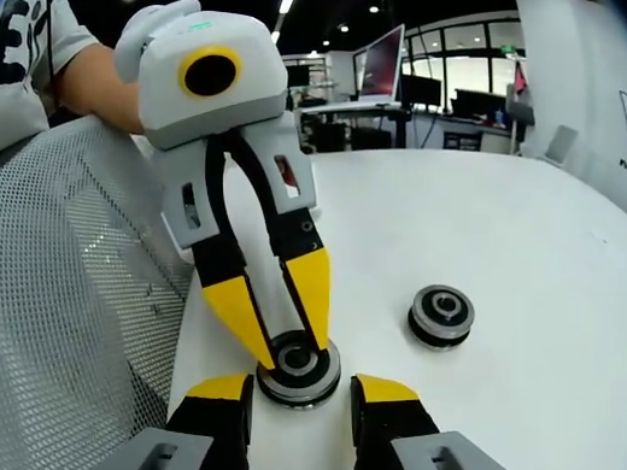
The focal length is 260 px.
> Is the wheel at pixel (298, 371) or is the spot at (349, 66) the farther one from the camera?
The spot at (349, 66) is farther.
